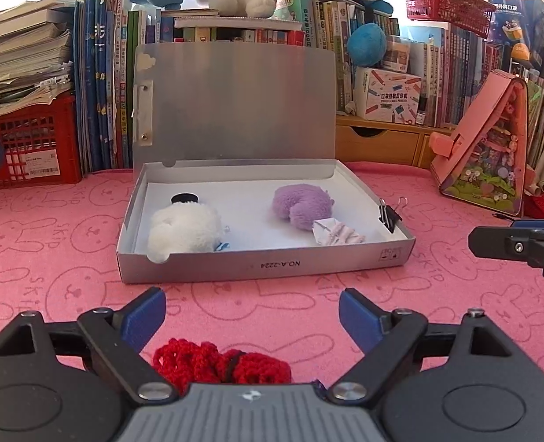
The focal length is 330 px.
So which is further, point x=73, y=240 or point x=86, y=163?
Point x=86, y=163.
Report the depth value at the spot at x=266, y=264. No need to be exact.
295 mm.
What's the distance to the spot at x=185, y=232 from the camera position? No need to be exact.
292 mm.
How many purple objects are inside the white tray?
There is one purple object inside the white tray.
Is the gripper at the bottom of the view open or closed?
The gripper is open.
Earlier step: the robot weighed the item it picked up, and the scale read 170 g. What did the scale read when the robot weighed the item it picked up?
170 g
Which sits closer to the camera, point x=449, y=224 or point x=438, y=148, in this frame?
Point x=449, y=224.
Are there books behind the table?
Yes, there are books behind the table.
